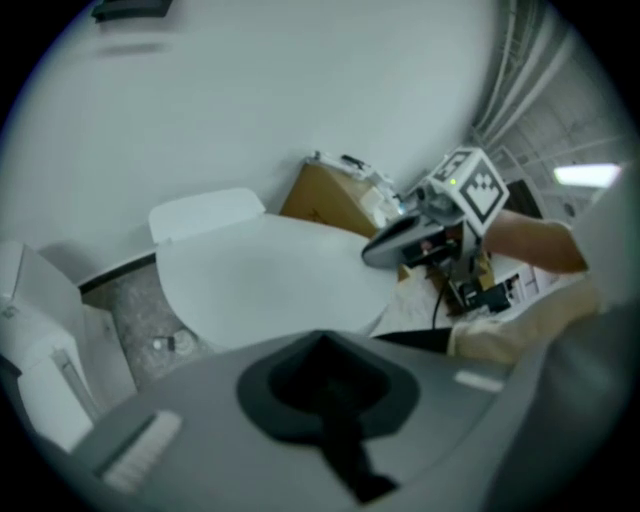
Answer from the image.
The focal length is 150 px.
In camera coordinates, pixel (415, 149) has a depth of 137cm.
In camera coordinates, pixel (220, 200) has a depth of 46cm.
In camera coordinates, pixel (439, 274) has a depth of 267cm.
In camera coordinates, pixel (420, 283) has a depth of 229cm.
